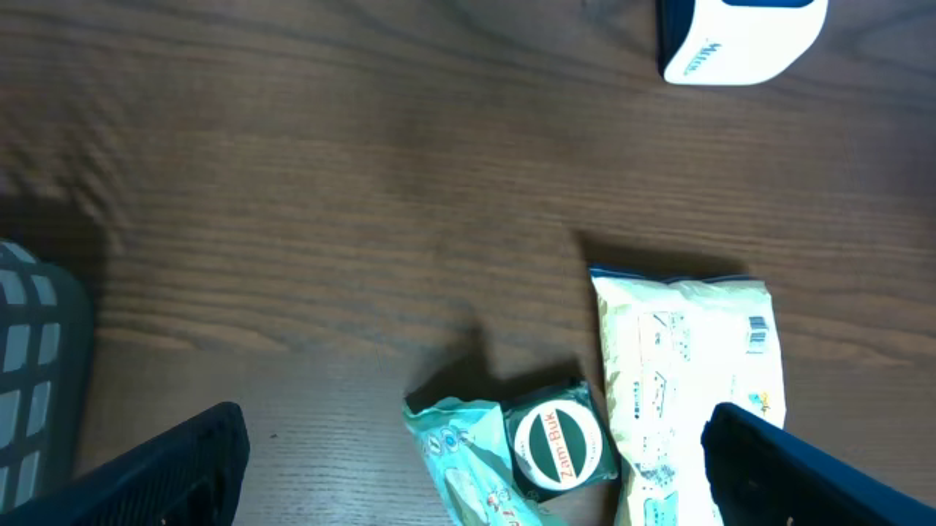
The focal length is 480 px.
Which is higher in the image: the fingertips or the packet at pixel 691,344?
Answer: the packet at pixel 691,344
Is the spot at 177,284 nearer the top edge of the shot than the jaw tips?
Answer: yes
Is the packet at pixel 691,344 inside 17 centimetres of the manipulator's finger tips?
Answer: no
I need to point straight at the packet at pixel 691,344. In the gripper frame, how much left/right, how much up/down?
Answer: 12.8 centimetres right and 9.1 centimetres down
